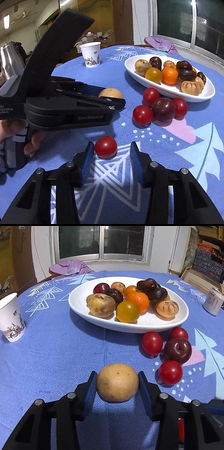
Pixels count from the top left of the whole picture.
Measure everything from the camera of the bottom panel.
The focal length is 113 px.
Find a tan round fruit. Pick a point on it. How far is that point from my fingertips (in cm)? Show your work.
Where the fingertips would meet: pixel (116, 376), depth ≈ 13.1 cm
Tan round fruit: pixel (118, 382), depth ≈ 9.9 cm
Forward = object depth − fingertip depth = 9.9 − 13.1 = -3.2 cm
Right of the fingertips ≈ 0.1 cm
Down from the fingertips ≈ -0.3 cm
Distance = √(forward² + right² + down²) = √((-3.2)² + 0.1² + (-0.3)²) = 3.2 cm
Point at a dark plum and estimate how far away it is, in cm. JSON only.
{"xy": [177, 349], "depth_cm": 12.8}
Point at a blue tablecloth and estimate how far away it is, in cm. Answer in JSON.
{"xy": [49, 354], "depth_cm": 14.7}
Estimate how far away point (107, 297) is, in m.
0.173
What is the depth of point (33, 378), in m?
0.119
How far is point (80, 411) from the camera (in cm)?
6.5
